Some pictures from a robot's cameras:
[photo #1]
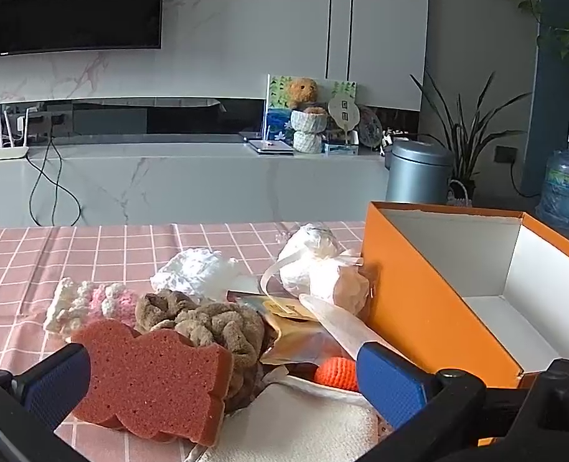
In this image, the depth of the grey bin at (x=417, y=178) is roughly 5 ft.
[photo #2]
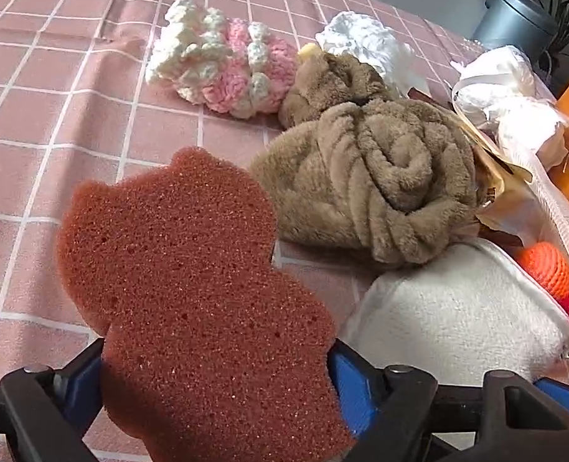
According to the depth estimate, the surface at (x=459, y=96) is 1 ft from the camera.
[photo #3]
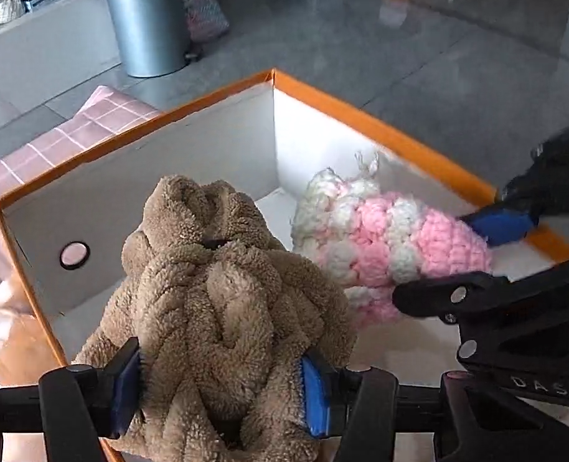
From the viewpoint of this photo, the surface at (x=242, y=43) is 5 ft away.
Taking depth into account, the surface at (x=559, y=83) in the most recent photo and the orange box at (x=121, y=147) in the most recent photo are 6 ft apart.
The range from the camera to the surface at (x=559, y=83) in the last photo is 5 ft.
